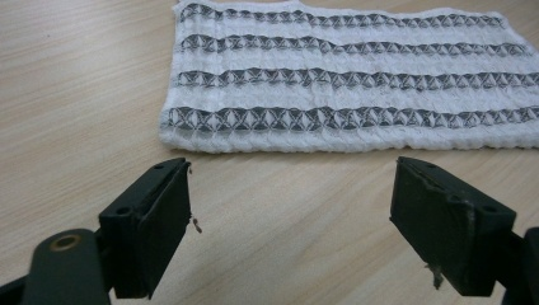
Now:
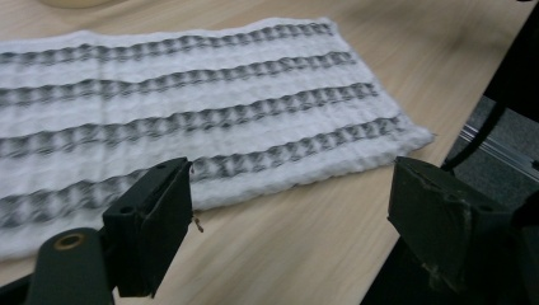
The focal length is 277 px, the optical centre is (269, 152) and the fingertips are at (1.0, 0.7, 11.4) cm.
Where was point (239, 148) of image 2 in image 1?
[434, 108]
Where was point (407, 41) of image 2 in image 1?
out of view
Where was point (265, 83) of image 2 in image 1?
[447, 61]
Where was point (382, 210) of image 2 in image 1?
out of view
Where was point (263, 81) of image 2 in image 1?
[446, 60]
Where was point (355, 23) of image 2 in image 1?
[524, 19]
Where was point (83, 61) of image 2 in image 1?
[298, 23]
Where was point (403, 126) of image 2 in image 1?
out of view
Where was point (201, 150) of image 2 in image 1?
[403, 104]
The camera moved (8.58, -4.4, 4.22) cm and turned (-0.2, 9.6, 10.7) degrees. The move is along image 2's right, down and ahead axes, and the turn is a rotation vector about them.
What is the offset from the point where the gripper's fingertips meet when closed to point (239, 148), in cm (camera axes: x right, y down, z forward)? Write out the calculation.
Same point in image 1: (434, 108)
Lens distortion: small
Without the rotation = (434, 108) rotated by (0.2, -9.6, -10.7) degrees = (367, 87)
Parallax in x = 367 - 239 = 128 px
Pixels from centre = 367 - 269 = 98 px
Depth = (focal length * move right - pixels from centre * move ahead) / parallax = (277 * 8.58 - 98 * 4.22) / 128 = (2376.66 - 413.56) / 128 = 1963.1 / 128 = 15.3 cm
Right of the camera = (x - centre x) * depth / focal length = (239 - 269) * 15.3 / 277 = -1.7 cm
Down from the camera = (y - centre y) * depth / focal length = (148 - 152) * 15.3 / 277 = -0.2 cm
Offset = (right, down, depth) - fingertips = (-1.7, -0.2, 15.3) - (1.0, 0.7, 11.4) = (-2.7, -0.9, 3.9) cm
Between the fingers? no
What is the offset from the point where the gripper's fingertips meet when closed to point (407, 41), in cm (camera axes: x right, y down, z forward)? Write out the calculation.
Same point in image 1: out of view, so can't triangulate
Estimated depth: about 23.8 cm
Right of the camera: about 12.0 cm
Down from the camera: about -9.7 cm
Offset = (right, down, depth) - fingertips = (12.0, -9.7, 23.8) - (1.0, 0.7, 11.4) = (11.0, -10.4, 12.4) cm
Between the fingers? no
